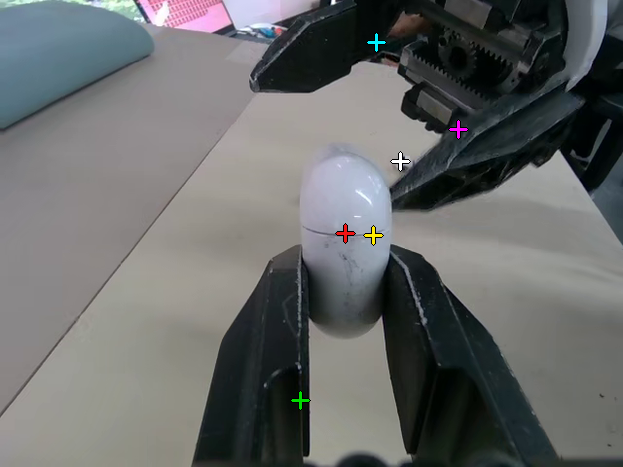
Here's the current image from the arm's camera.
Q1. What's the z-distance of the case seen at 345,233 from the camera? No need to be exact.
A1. About 3 in.

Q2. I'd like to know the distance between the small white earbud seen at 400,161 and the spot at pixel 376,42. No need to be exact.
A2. About 8 in.

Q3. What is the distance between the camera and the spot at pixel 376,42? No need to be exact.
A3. About 6 in.

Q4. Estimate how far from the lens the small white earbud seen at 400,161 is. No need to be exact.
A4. About 14 in.

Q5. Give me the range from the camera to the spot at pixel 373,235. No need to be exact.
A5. About 3 in.

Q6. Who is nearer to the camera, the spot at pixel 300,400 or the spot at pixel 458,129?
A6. The spot at pixel 300,400.

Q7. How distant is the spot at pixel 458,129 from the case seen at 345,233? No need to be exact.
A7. About 2 in.

